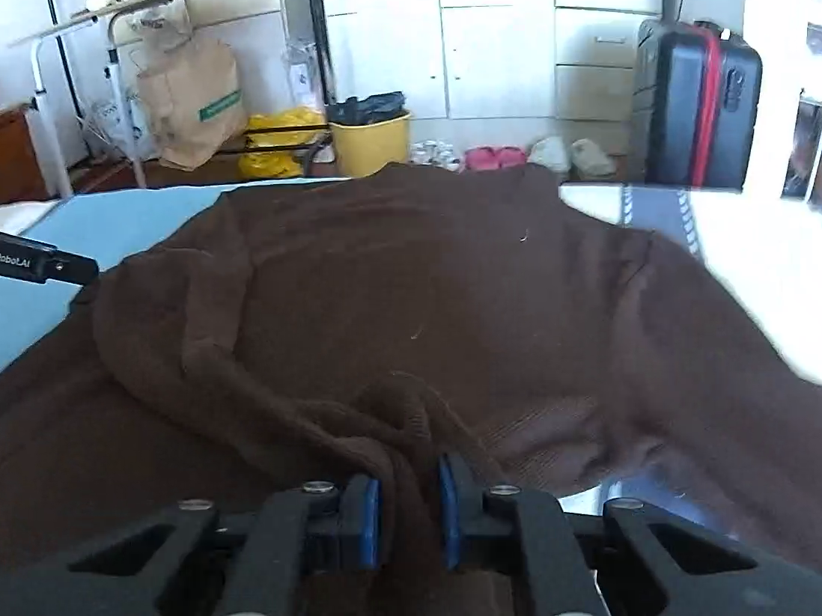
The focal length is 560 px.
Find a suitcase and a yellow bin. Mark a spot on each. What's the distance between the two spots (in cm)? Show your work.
Suitcase: at (698, 82), depth ≈ 85.7 cm
Yellow bin: at (364, 150), depth ≈ 147.7 cm
Gap across the image ≈ 65.6 cm
Depth gap = 147.7 − 85.7 = 62.0 cm
Distance = √(gap across the image² + depth gap²) = √(65.6² + 62.0²) = 90.3 cm
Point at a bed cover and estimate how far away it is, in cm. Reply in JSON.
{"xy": [793, 262], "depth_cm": 33.6}
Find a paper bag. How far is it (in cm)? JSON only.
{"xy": [190, 93], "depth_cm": 144.9}
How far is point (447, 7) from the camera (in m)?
1.527
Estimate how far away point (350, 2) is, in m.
1.537
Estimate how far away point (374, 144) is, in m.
1.464
